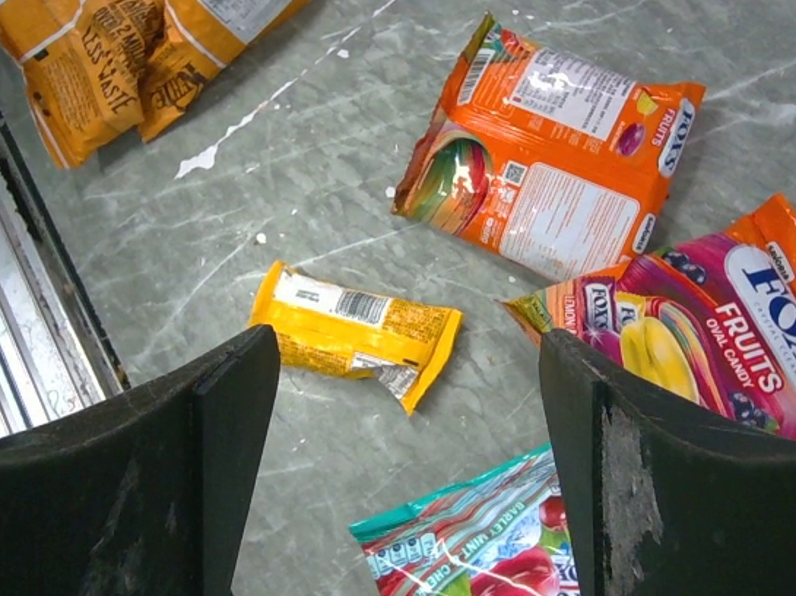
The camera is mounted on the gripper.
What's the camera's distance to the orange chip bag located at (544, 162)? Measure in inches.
13 inches

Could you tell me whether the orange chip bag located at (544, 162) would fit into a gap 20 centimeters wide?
yes

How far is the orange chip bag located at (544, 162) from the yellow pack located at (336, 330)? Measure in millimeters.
154 millimeters

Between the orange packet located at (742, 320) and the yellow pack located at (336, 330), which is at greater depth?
the yellow pack

